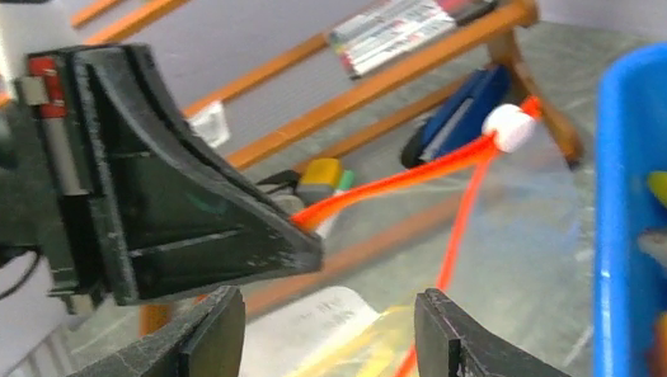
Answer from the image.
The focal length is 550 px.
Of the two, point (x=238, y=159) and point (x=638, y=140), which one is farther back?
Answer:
point (x=238, y=159)
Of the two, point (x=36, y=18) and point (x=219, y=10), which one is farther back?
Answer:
point (x=219, y=10)
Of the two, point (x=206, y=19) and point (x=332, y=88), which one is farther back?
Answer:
point (x=206, y=19)
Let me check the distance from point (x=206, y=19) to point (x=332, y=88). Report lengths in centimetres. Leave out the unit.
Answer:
29.7
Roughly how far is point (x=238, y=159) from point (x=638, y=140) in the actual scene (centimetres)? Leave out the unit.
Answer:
33.5
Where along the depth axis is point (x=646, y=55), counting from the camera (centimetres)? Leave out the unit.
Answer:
41.4
